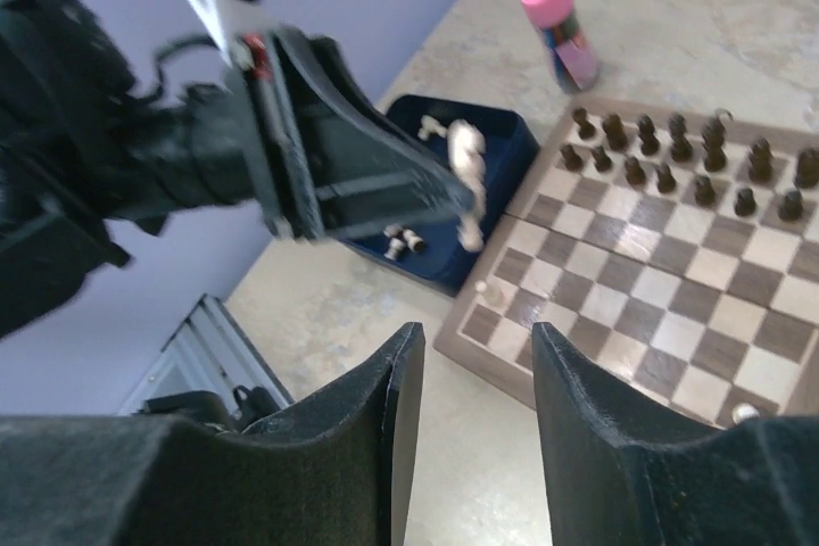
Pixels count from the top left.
my fingertips and the blue tray @ (451, 266), less than 0.7 m apart? Answer yes or no.
yes
lateral offset of the board @ (712, 302) from the gripper fingers in m?
Something like 0.170 m to the right.
what is distance of the board @ (712, 302) to the camera
Report lengths in m.
Roughly 0.360 m from the viewpoint.
